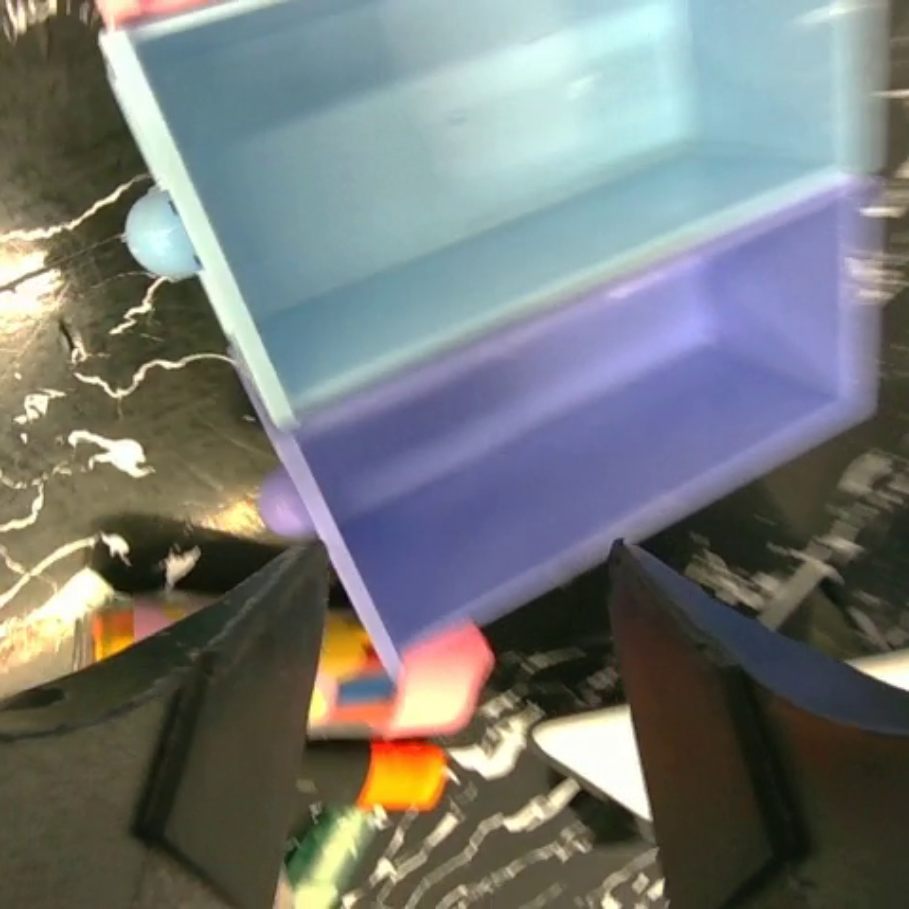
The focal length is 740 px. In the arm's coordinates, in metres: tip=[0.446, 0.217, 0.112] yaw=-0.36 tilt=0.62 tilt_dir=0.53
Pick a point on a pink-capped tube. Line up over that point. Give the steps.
Pink-capped tube: pixel (428, 682)
Going straight down, the gripper lands at: (333, 410)
Error right in the picture ~ 0.016 m
Error up in the picture ~ -0.088 m
Picture right, in the arm's axes = (cos(yaw), sin(yaw)) = (cos(-0.36), sin(-0.36)) = (0.936, -0.352)
Picture up, in the arm's axes = (-sin(yaw), cos(yaw)) = (0.352, 0.936)
Move = error right * picture right + error up * picture up = 0.016 * (0.936, -0.352) + (-0.088) * (0.352, 0.936) = (-0.016, -0.088) m
New position = tip + move = (0.446, 0.217) + (-0.016, -0.088) = (0.430, 0.129) m
Distance to move = sqrt((-0.016)**2 + (-0.088)**2) = 0.089 m
Lined up before moving (within 0.02 m)? 0.089 >= 0.02, so no
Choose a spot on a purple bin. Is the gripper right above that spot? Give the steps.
Purple bin: pixel (618, 425)
Going straight down, the gripper lands at: (333, 410)
Error right in the picture ~ 0.094 m
Error up in the picture ~ -0.013 m
Picture right, in the arm's axes = (cos(yaw), sin(yaw)) = (cos(-0.36), sin(-0.36)) = (0.936, -0.352)
Picture up, in the arm's axes = (-sin(yaw), cos(yaw)) = (0.352, 0.936)
Move = error right * picture right + error up * picture up = 0.094 * (0.936, -0.352) + (-0.013) * (0.352, 0.936) = (0.083, -0.045) m
New position = tip + move = (0.446, 0.217) + (0.083, -0.045) = (0.529, 0.172) m
Distance to move = sqrt(0.083**2 + (-0.045)**2) = 0.094 m
Lined up (within 0.02 m)? 0.094 >= 0.02, so no
